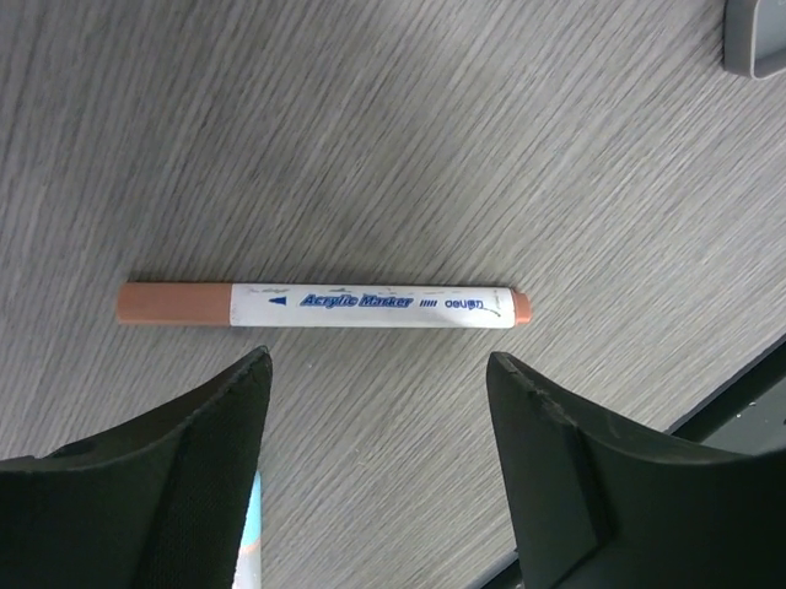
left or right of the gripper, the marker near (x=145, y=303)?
left
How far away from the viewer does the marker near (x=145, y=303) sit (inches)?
5.2
